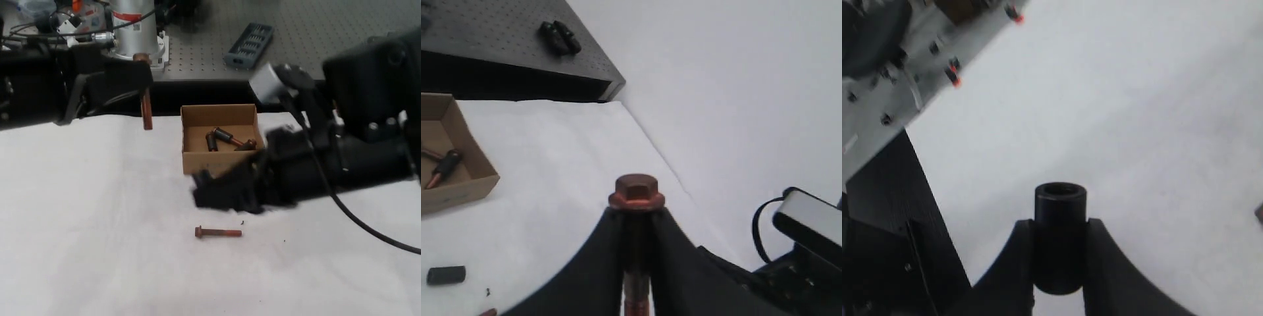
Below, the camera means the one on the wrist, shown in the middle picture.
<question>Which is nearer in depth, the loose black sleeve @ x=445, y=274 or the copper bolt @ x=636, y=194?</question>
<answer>The copper bolt</answer>
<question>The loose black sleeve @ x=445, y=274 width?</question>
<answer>0.019 m</answer>
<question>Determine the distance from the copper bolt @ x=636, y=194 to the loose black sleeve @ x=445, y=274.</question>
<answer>0.331 m</answer>
